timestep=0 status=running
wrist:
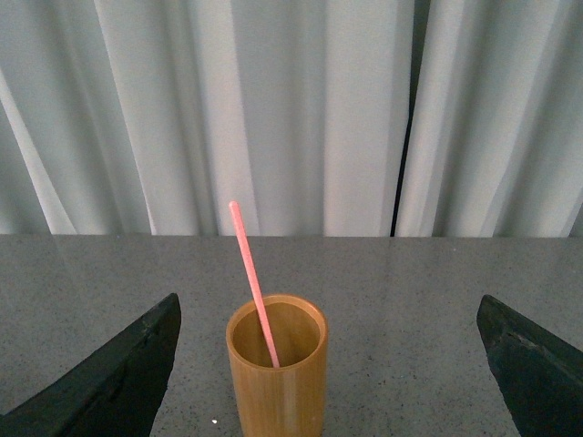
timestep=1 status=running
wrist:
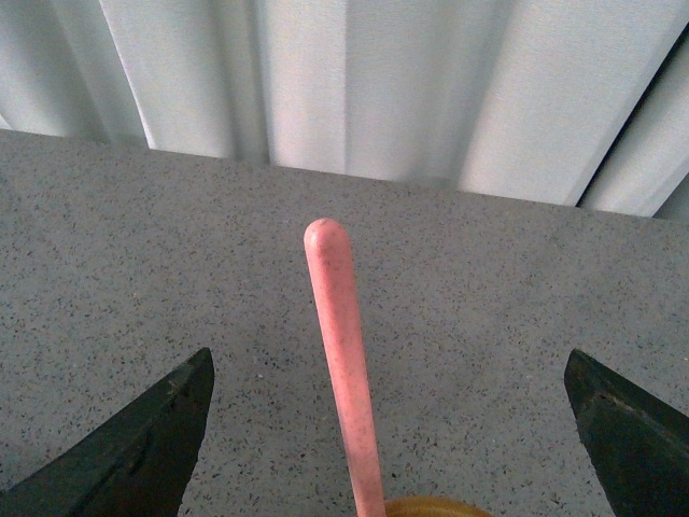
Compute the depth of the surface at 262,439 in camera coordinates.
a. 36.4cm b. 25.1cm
b. 25.1cm
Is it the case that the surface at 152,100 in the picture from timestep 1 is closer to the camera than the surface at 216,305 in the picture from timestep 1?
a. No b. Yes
a. No
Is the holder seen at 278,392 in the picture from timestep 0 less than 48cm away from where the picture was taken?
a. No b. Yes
b. Yes
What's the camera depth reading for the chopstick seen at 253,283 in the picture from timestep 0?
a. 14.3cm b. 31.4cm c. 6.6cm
b. 31.4cm
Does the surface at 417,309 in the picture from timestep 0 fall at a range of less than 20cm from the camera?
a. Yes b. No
b. No
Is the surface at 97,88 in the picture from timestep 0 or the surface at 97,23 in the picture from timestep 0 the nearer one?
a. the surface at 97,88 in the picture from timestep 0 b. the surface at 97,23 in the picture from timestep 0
b. the surface at 97,23 in the picture from timestep 0
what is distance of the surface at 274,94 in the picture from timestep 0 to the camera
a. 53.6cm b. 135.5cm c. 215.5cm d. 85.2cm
a. 53.6cm
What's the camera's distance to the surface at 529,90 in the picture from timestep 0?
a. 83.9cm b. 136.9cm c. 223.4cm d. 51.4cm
d. 51.4cm
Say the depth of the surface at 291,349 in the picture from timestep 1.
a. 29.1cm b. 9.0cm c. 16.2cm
a. 29.1cm
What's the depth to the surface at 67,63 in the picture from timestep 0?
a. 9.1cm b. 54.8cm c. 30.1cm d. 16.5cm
b. 54.8cm
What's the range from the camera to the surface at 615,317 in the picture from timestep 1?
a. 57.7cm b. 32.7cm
b. 32.7cm
